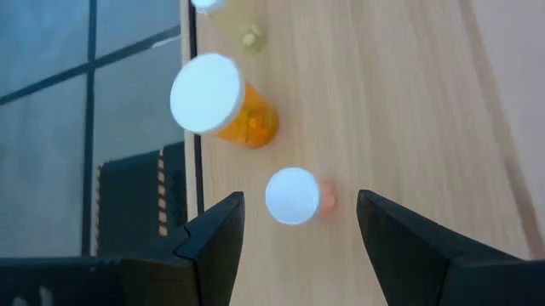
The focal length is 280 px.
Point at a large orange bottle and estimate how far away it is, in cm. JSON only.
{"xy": [247, 126], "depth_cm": 16.8}
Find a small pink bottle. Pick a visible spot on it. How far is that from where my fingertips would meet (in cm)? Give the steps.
Where the fingertips would meet: pixel (300, 203), depth ≈ 11.0 cm
Small pink bottle: pixel (293, 197), depth ≈ 12.8 cm
Forward = object depth - fingertip depth = 12.8 - 11.0 = 1.8 cm
Right of the fingertips ≈ -0.2 cm
Down from the fingertips ≈ 0.0 cm
Straight-line distance = √(forward² + right² + down²) = √(1.8² + (-0.2)² + 0.0²) = 1.8 cm
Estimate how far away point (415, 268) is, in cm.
6.8
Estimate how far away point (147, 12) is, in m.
1.587
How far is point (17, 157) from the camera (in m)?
1.790
